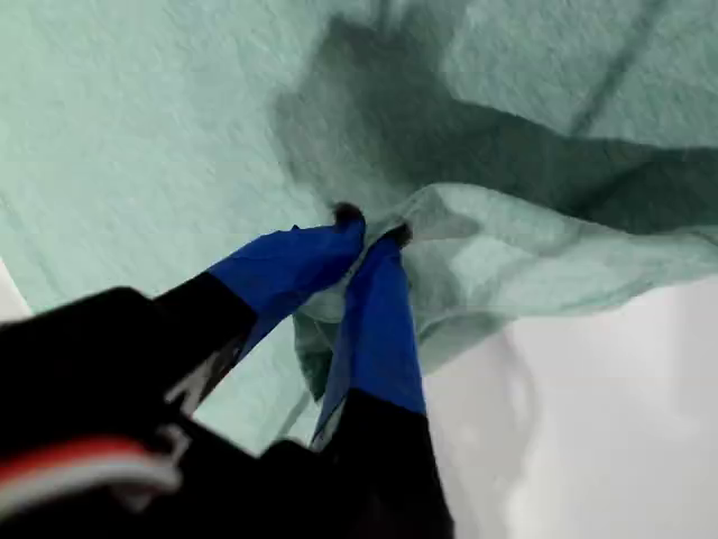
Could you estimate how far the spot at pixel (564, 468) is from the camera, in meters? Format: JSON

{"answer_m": 0.224}

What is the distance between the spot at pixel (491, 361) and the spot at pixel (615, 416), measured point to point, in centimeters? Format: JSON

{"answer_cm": 4.8}

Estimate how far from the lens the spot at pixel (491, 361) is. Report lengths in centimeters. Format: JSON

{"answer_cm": 21.0}

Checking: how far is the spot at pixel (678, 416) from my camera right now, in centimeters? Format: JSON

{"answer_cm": 19.7}

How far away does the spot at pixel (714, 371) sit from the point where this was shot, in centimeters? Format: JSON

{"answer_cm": 18.5}

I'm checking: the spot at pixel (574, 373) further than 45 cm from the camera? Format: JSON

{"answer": false}

